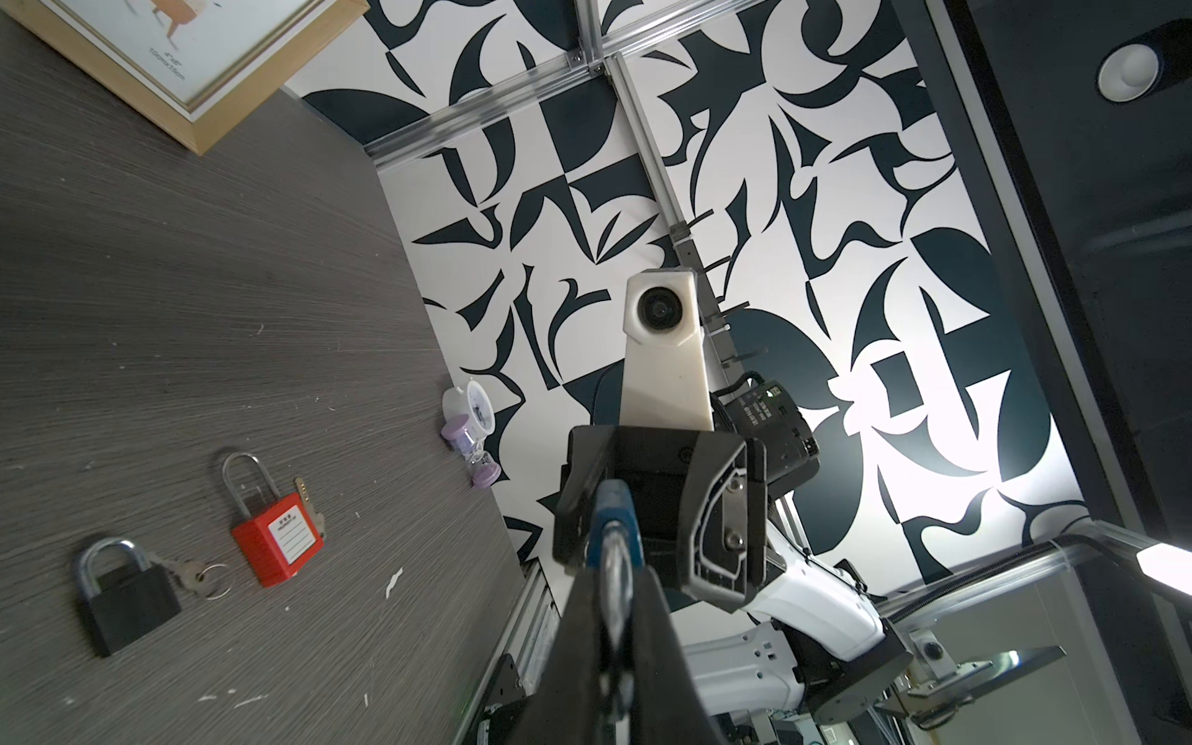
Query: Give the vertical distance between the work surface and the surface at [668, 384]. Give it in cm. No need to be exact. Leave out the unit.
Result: 30
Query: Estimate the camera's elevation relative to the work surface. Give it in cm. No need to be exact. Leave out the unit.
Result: 29
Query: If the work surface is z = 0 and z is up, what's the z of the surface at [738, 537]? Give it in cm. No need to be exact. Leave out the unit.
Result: 31
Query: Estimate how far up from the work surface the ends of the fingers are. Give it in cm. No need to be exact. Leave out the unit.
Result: 27
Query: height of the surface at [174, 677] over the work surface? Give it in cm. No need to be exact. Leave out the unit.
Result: 0
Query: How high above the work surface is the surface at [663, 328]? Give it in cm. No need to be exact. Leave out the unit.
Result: 31
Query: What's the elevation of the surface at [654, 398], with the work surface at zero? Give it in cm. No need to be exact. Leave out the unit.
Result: 29
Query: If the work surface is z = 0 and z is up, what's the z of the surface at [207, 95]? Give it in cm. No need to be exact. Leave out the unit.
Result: 4
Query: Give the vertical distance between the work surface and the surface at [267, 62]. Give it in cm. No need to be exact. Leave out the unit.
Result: 9
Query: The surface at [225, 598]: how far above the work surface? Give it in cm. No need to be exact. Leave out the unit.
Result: 0
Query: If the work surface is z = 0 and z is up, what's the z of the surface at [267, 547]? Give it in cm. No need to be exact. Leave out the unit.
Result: 2
